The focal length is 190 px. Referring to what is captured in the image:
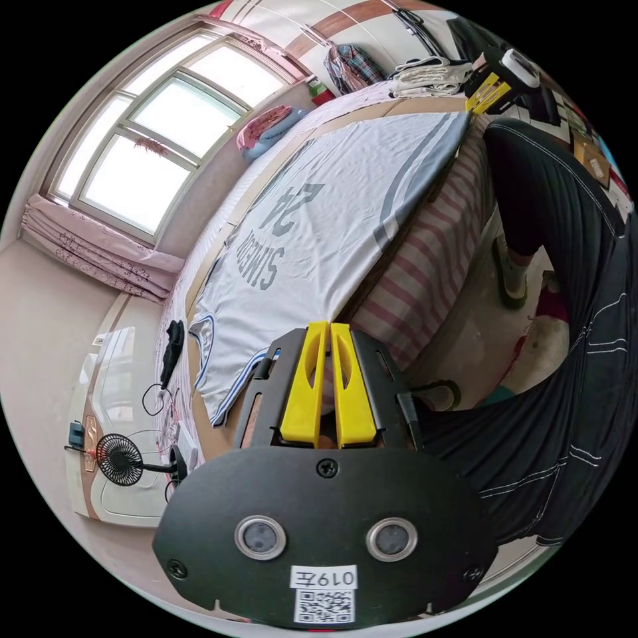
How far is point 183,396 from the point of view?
698 mm

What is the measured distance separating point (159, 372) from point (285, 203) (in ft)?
5.017

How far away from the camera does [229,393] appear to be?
37.1 centimetres

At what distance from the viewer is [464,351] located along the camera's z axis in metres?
0.774

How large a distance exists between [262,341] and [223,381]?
173 millimetres

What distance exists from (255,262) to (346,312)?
1.190 ft

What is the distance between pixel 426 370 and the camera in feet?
2.811

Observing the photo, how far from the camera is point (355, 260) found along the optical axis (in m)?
0.283

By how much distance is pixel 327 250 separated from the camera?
13.25 inches

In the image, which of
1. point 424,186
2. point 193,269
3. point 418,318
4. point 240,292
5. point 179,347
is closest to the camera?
point 424,186

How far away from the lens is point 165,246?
187.9 cm

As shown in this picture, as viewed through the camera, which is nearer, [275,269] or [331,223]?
[331,223]

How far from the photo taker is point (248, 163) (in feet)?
6.275

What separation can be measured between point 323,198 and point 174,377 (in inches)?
45.38

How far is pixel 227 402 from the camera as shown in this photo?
0.364 meters

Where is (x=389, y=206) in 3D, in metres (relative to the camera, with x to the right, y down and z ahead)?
(0.119, -0.205, 0.277)

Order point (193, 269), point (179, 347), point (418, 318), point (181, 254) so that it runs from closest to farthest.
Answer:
point (418, 318) → point (179, 347) → point (193, 269) → point (181, 254)

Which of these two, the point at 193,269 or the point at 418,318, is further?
the point at 193,269

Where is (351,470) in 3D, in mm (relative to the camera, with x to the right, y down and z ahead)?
(9, 45, 46)

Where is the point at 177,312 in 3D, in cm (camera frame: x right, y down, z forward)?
(-123.0, -9.6, 132.0)

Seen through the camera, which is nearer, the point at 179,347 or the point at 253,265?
the point at 253,265

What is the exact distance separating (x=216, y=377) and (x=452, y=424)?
560mm

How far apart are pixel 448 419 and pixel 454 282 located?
33.7cm
